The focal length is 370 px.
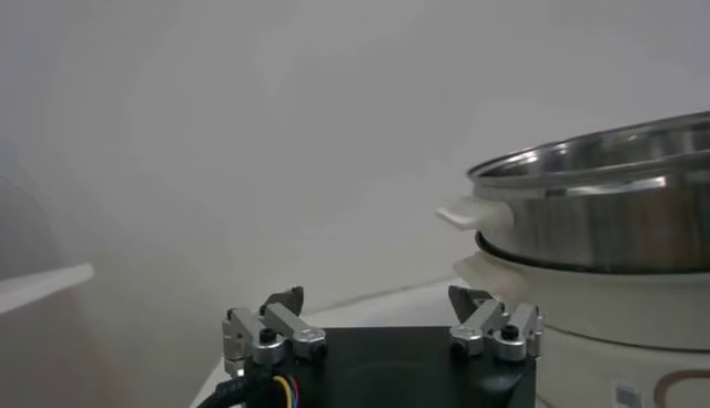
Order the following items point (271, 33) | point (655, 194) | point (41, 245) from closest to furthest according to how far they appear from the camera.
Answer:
point (655, 194) → point (271, 33) → point (41, 245)

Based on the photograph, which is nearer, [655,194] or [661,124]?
[655,194]

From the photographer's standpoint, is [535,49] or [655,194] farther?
[535,49]

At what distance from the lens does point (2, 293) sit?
1.375ft

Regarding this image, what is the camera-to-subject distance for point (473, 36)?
62.2 centimetres

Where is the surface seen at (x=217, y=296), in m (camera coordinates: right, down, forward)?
(-0.265, 0.168, 0.685)

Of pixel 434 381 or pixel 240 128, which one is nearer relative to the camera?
pixel 434 381

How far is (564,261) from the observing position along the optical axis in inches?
10.41

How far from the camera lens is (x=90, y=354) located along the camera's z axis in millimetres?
697

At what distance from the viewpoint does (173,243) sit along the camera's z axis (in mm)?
664

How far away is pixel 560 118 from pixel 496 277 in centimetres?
46.8

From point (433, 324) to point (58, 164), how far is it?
0.690 meters

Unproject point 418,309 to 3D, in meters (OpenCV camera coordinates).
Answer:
(0.099, 0.168, 0.600)

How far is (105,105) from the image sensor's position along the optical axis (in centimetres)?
61.6

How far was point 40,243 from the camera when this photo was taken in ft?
2.154

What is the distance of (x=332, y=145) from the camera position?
25.34 inches

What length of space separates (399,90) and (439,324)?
1.281 ft

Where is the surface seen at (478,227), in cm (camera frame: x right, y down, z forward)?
(9.9, 1.7, 30.1)

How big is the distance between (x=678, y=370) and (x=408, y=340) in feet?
0.676

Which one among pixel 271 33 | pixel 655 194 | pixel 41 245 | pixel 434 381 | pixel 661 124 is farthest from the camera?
pixel 41 245

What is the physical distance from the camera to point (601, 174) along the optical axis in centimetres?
23.1

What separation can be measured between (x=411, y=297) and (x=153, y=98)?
0.565m

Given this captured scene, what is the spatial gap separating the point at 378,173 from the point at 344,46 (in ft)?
0.737
